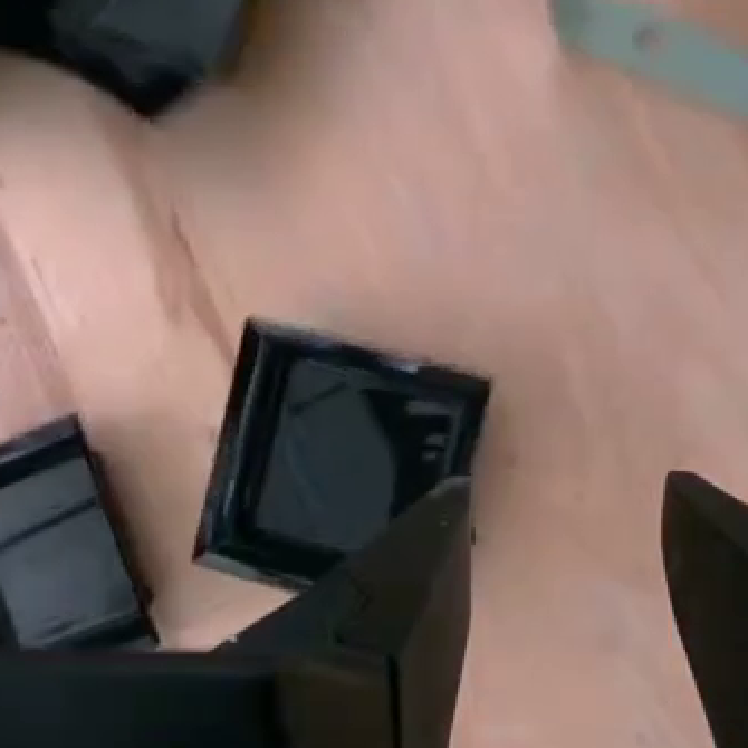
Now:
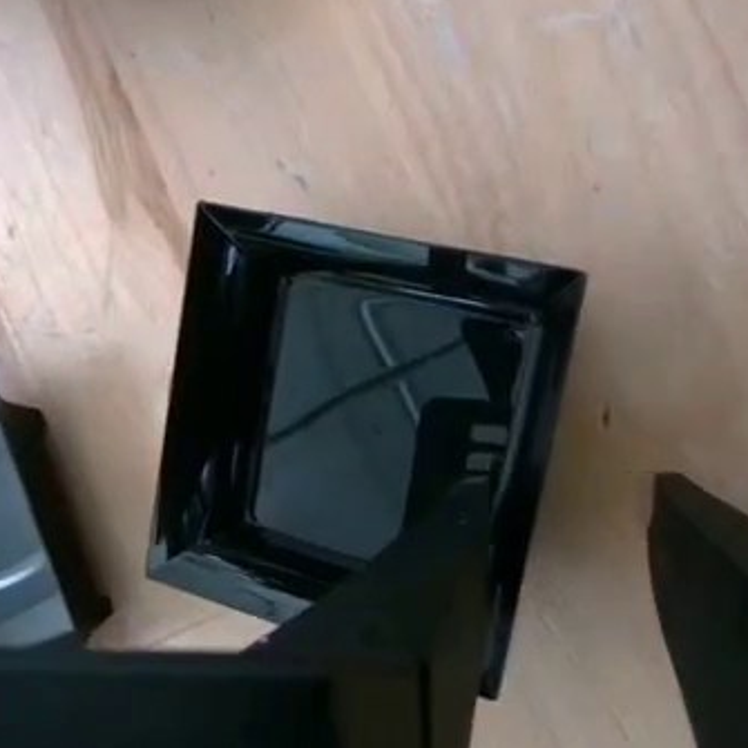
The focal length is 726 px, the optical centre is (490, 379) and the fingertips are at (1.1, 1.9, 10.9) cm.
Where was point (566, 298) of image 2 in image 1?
[489, 393]
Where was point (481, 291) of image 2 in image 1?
[425, 382]
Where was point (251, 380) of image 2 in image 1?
[263, 431]
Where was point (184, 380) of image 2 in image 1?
[226, 439]
